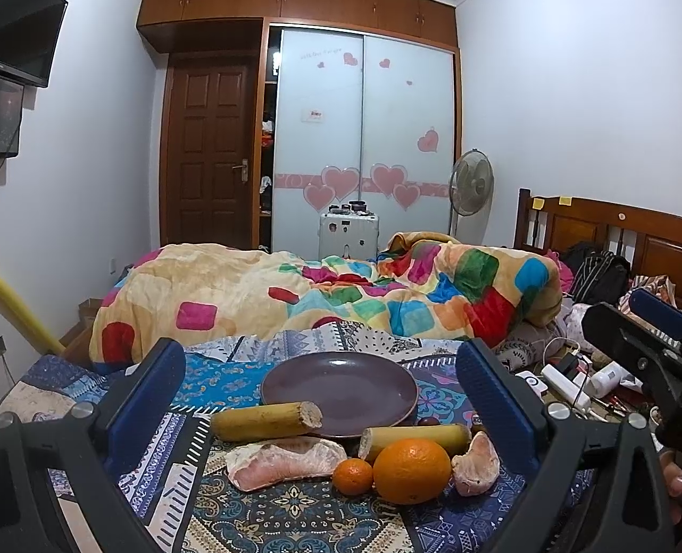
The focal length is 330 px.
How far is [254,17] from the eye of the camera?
1.72 metres

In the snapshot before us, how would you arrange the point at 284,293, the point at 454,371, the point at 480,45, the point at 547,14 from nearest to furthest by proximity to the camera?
1. the point at 454,371
2. the point at 284,293
3. the point at 547,14
4. the point at 480,45

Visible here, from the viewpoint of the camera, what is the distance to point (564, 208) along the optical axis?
4.443ft

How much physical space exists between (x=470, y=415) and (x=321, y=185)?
80.16 inches

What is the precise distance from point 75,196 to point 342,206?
5.384 ft

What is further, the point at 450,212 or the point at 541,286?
the point at 450,212

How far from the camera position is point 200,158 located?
2489 mm

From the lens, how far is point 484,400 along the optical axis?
0.09 m

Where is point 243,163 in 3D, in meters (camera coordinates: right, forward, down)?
(-0.820, 2.570, -0.949)

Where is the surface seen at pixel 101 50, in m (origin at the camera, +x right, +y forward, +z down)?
(-1.422, 1.189, -1.322)

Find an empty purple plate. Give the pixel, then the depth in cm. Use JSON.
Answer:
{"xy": [339, 394], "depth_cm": 40.7}

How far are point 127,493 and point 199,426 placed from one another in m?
0.13

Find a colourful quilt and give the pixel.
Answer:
(321, 293)

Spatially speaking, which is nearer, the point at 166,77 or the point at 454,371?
the point at 454,371

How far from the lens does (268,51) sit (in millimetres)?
1839

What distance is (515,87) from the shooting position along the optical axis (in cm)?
157.5

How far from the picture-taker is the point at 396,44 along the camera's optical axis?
1.99 meters

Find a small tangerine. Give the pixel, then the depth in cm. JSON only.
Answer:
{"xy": [352, 476], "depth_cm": 24.3}

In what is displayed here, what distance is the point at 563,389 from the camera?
24.44 inches

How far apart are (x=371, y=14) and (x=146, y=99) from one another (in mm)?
1959
